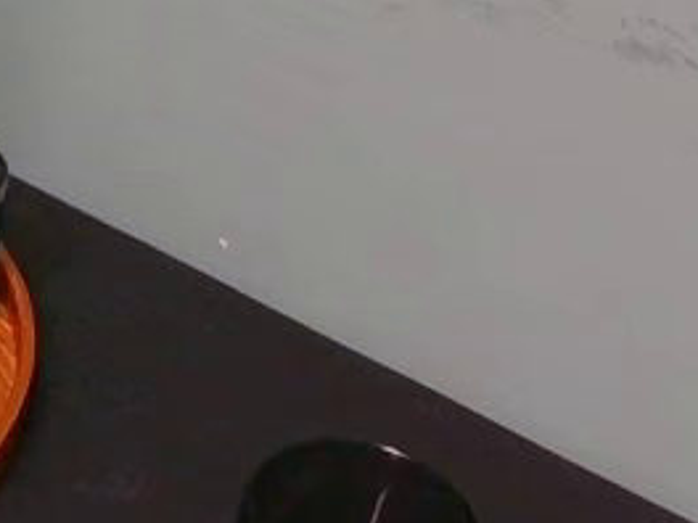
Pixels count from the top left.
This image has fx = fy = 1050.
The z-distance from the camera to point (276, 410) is 16 in.
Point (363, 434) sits 16 in from the camera.
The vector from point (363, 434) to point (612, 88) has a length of 6 in.
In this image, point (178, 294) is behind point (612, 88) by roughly 3 in.
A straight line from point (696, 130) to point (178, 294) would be 9 in long.
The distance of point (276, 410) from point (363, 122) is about 5 in.
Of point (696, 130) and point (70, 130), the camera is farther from point (70, 130).
